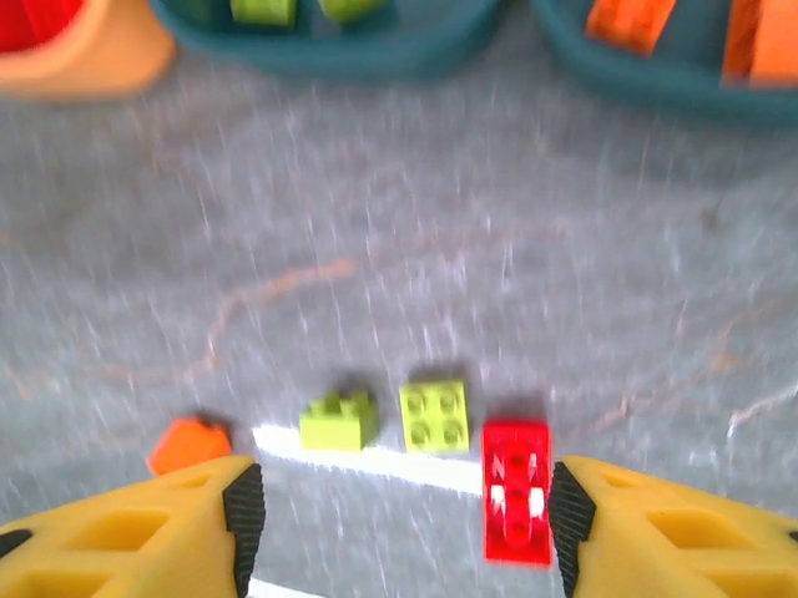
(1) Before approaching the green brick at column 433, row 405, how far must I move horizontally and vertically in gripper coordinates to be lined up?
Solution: 1.4 centimetres right, then 7.9 centimetres down
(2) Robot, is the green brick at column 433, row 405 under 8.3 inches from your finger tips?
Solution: yes
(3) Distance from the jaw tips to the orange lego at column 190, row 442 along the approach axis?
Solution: 13.6 centimetres
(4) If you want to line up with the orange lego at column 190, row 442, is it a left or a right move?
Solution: left
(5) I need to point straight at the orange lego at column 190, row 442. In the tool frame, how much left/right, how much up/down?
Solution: 11.9 centimetres left, then 11.8 centimetres down
